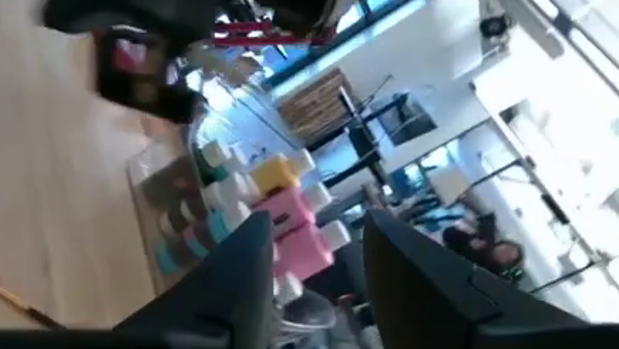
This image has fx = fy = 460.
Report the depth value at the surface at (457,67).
465.1 cm

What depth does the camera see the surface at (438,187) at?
314.2 cm

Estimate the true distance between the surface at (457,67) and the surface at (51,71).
464.3 cm

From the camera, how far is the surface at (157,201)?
50.3 cm

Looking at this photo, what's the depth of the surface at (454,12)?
466.5 cm

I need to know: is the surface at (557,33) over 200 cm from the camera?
yes

